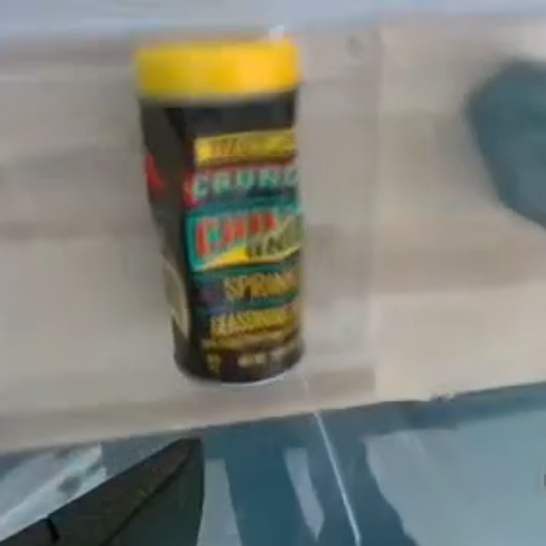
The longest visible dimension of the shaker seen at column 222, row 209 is 10.8 centimetres.
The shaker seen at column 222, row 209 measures 4.7 centimetres across.
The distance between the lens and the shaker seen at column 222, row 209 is 18.8 centimetres.
